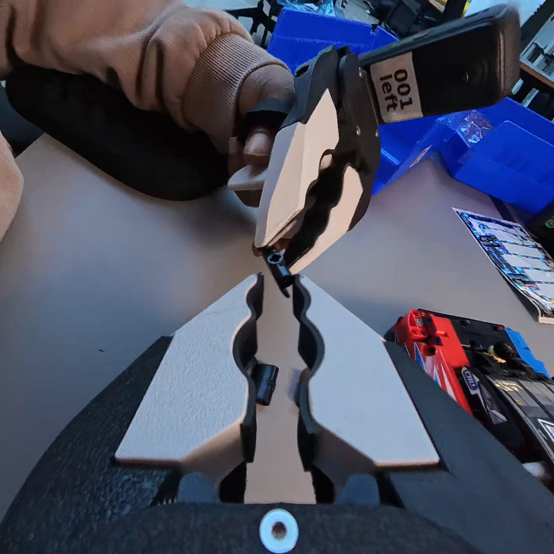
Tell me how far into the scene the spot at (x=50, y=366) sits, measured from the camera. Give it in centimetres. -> 15.7 centimeters
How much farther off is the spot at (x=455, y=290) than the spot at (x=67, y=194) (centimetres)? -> 10.6 centimeters
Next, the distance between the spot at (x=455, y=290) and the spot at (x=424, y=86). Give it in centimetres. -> 21.1 centimeters
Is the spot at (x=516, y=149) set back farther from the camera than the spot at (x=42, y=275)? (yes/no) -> Yes
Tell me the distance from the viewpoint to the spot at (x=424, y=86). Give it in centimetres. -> 21.0 centimeters
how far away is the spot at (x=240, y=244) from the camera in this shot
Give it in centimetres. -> 26.4 centimeters
